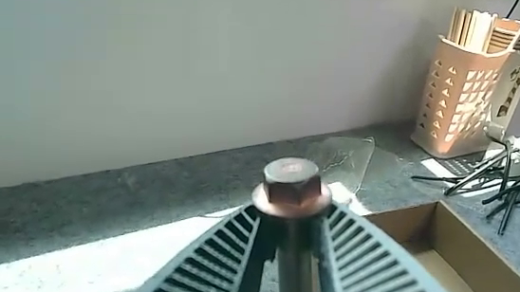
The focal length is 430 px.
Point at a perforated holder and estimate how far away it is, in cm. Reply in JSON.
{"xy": [462, 76], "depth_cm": 55.0}
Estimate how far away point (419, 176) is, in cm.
55.1
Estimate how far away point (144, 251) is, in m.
0.384
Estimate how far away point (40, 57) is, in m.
0.395
